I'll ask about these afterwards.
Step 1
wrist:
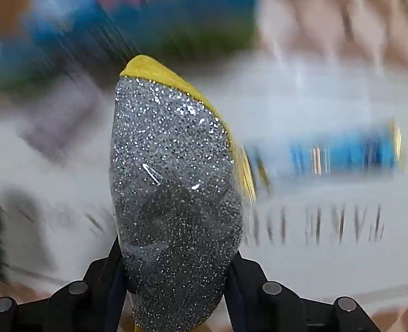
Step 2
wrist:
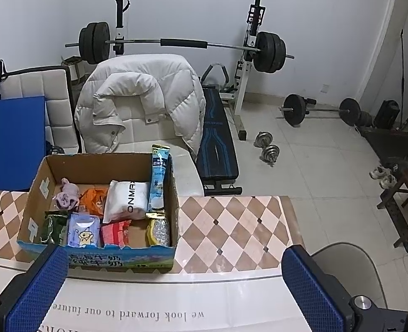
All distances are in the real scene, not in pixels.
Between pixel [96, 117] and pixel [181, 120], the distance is 37.1 cm.
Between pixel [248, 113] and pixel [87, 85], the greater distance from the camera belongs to pixel [248, 113].
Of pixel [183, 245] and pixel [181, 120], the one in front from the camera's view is pixel [183, 245].
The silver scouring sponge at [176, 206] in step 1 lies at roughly 8.3 cm from the camera.
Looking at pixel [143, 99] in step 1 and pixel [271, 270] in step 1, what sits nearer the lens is pixel [143, 99] in step 1.
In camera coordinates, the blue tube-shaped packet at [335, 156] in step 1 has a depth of 25.9 cm.
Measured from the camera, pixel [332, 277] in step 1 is 25.8 cm away.
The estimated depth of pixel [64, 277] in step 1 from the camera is 29.8 cm.
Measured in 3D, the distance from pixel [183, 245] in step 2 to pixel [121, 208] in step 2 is 16.5 cm.
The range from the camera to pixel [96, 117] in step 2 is 101.9 cm.
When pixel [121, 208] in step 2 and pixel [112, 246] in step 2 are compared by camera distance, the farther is pixel [121, 208] in step 2.
